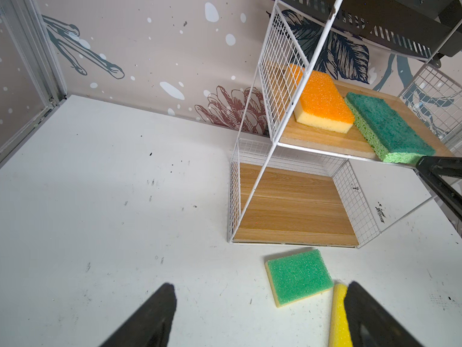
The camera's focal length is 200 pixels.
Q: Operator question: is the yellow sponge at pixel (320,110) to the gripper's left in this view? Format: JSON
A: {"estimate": false}
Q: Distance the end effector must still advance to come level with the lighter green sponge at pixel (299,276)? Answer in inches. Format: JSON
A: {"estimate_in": 7.5}
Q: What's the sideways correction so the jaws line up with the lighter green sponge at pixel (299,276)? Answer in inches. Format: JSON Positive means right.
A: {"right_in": 3.0}
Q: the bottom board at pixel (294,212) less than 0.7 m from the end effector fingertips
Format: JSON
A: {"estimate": true}
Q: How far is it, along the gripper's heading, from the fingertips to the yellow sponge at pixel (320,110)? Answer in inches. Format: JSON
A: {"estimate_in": 7.1}
